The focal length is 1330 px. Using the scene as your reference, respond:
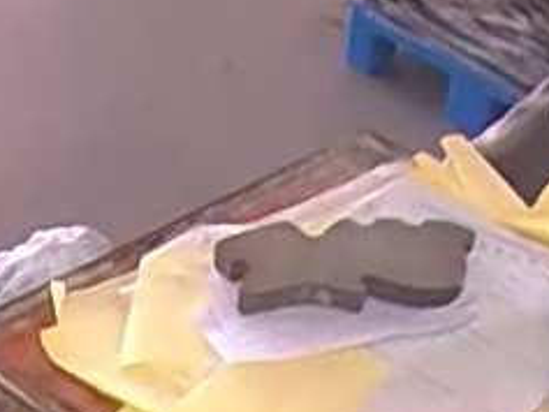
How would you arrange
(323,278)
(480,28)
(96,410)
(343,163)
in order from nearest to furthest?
1. (96,410)
2. (323,278)
3. (343,163)
4. (480,28)

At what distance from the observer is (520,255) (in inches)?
43.15

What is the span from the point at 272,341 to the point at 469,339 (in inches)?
5.90

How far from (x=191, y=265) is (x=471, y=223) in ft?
0.794

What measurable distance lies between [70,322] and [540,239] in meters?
0.401

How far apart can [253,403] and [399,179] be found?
1.119ft

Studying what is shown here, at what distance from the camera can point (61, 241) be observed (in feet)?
6.085

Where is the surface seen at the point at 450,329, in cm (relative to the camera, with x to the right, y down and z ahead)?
(13.5, 9.5, 101.4)

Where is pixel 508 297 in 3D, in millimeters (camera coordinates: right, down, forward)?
(185, 73, 1048)

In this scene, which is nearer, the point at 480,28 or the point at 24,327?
the point at 24,327

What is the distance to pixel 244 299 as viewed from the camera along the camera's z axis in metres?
1.005

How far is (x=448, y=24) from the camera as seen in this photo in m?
2.813

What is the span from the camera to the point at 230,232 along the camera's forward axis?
1.088 metres

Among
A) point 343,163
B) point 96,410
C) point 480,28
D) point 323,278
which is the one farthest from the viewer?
point 480,28

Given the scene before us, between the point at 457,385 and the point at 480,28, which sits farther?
the point at 480,28

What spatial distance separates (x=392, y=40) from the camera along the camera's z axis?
2912mm

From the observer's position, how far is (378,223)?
3.586ft

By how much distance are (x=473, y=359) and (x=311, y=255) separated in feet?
0.494

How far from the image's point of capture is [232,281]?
1.028 m

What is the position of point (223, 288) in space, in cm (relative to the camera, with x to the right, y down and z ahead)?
(-3.9, 6.3, 102.9)

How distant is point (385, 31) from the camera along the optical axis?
2832 millimetres

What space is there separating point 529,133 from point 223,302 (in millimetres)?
1075
